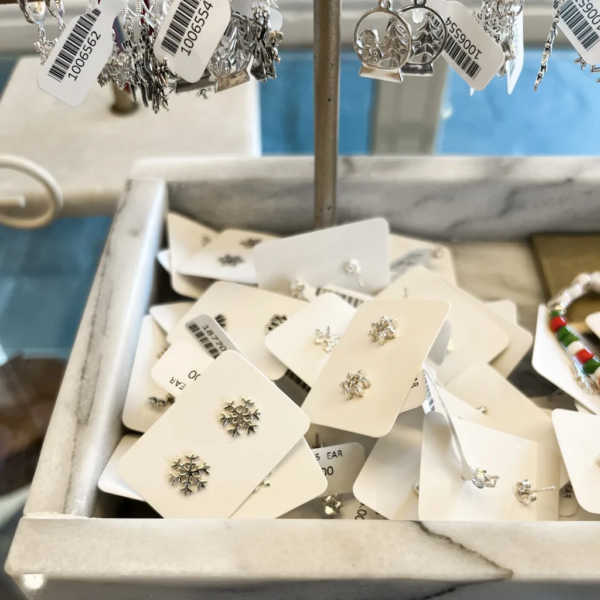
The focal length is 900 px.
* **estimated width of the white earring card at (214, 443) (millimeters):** 34
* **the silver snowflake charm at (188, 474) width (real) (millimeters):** 10
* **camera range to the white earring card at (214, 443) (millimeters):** 251
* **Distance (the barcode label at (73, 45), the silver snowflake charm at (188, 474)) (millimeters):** 120
